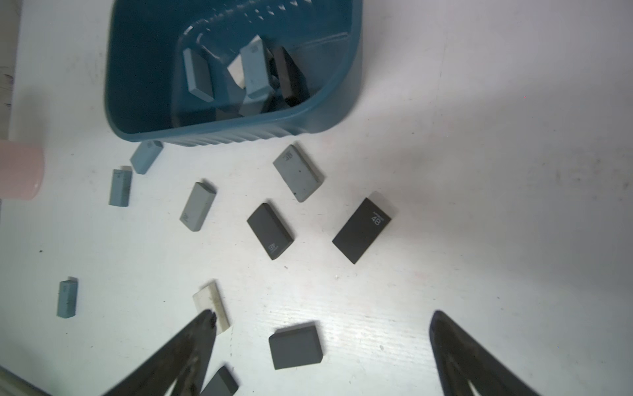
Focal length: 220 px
If I'm looking through this camera, how far away is the black eraser at (296,346), in cm? Just the number.
Answer: 19.0
Is the black eraser at (296,346) higher or lower than the gripper's aim point in the wrist camera, and by what distance, in cm?
Answer: down 10.3
The black eraser at (296,346) sits on which side of the fingers, left or right?
Answer: left
